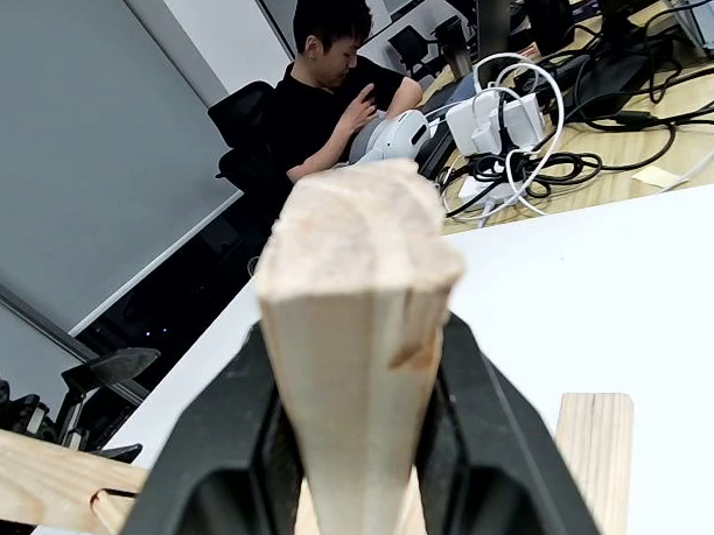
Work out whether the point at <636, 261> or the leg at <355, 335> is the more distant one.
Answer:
The point at <636, 261>.
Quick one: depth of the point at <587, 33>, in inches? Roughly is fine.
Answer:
34 inches.
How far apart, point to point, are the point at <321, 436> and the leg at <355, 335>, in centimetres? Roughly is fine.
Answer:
2 centimetres.
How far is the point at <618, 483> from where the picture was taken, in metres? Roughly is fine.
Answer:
0.17 metres.
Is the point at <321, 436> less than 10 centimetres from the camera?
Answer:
Yes.
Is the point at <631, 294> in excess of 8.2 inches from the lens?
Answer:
Yes.
